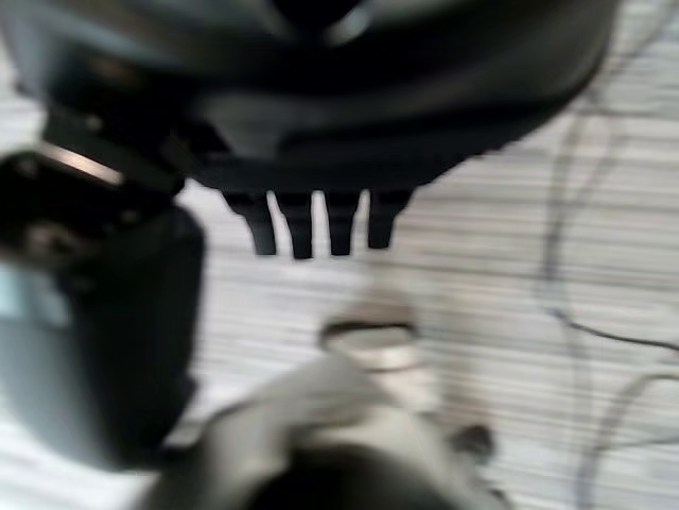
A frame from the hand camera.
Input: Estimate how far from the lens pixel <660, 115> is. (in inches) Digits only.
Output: 20.3
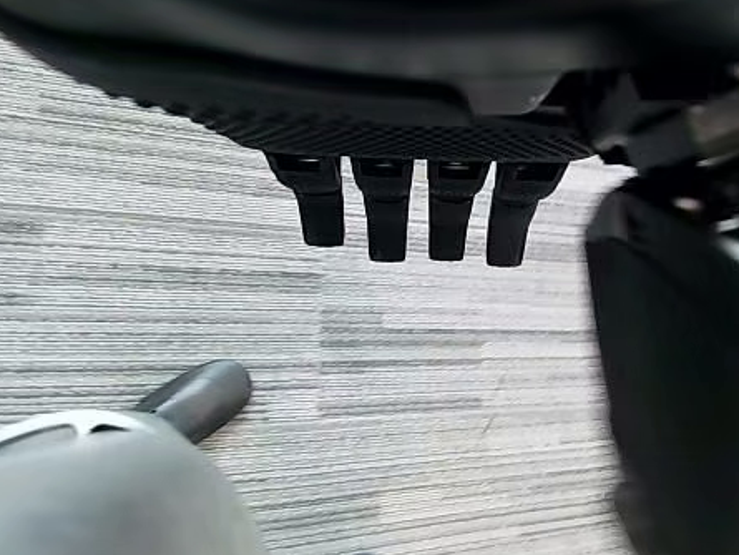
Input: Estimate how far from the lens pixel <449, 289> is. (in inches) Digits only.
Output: 27.1
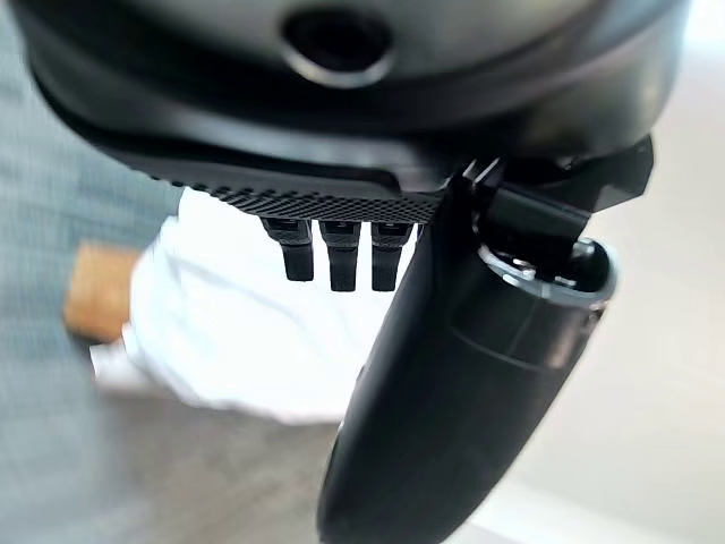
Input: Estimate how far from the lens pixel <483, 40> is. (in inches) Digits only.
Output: 1.8
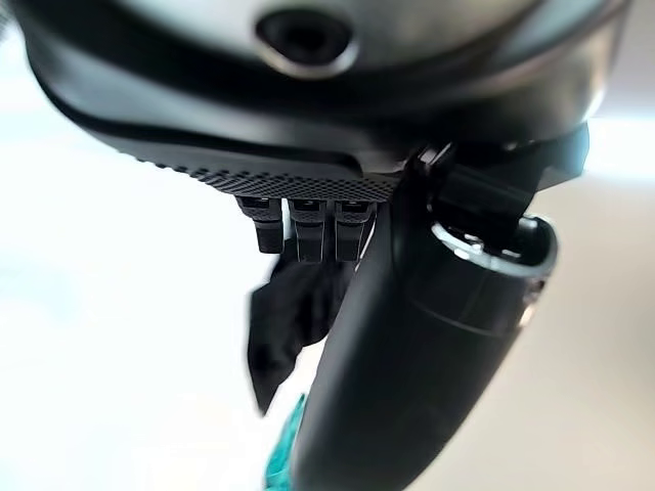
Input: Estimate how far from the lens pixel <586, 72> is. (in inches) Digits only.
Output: 2.0
